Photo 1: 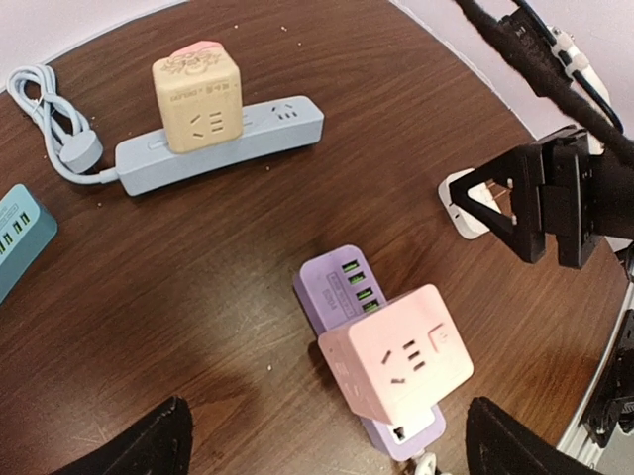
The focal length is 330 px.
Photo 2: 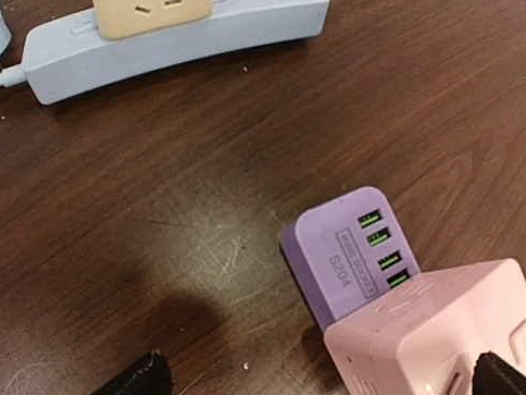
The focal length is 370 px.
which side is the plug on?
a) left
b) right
b
